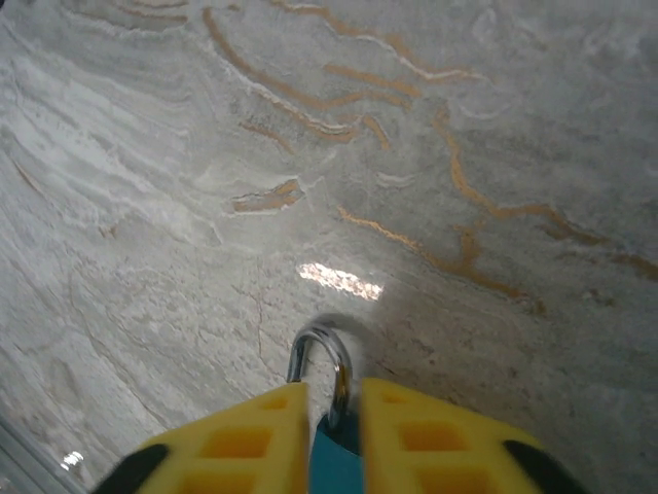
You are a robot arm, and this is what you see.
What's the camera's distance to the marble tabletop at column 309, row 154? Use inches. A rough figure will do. Approximately 4 in.
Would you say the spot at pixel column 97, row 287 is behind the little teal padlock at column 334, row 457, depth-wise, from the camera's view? Yes
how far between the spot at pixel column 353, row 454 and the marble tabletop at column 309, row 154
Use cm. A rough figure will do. Roughly 7 cm.
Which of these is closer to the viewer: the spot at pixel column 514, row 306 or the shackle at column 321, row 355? The nearer one is the spot at pixel column 514, row 306.
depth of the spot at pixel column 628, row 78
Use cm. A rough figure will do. Somewhere near 6 cm.
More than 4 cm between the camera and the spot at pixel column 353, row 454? Yes
